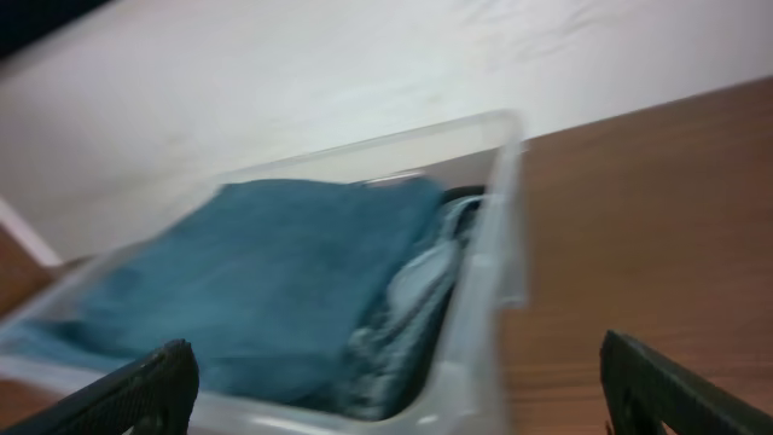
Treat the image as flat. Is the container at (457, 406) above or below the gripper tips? Below.
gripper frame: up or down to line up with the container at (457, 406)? Down.
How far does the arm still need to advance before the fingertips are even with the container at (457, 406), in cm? Around 1.7 cm.
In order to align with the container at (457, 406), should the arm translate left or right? Right.
